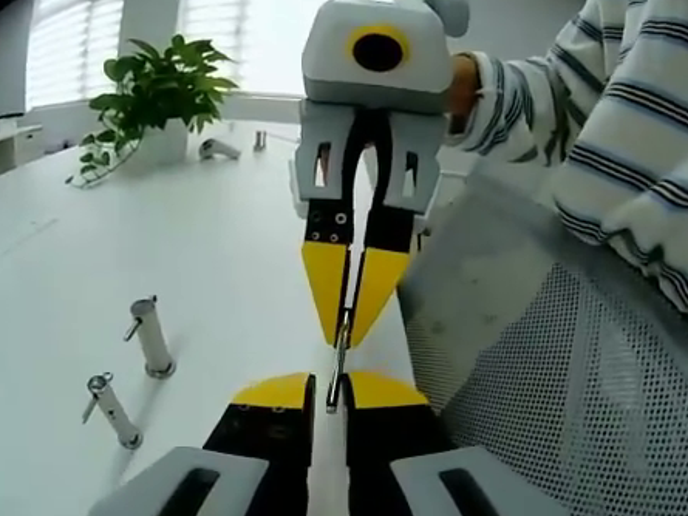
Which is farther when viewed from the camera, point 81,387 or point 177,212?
point 177,212

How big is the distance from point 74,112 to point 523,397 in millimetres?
3737

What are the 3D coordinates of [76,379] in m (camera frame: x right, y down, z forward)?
(-0.213, 0.105, 0.185)

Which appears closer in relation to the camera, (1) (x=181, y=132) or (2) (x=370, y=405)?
(2) (x=370, y=405)

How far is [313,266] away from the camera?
0.483 feet

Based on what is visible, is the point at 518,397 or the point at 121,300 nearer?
the point at 518,397

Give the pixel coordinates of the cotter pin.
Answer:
(339, 353)

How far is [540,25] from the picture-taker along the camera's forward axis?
1672 mm

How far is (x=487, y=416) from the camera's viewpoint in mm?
223

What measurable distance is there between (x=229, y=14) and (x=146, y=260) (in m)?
2.431

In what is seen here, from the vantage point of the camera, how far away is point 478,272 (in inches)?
12.10

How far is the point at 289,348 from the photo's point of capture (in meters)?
0.277

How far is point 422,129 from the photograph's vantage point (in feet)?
0.536

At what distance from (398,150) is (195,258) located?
0.312 m

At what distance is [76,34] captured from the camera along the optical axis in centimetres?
181.9

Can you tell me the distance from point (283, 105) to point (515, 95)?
7.205 ft

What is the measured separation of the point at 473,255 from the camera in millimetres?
316

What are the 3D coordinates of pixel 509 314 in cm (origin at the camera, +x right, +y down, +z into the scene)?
(14.7, 5.2, 26.3)
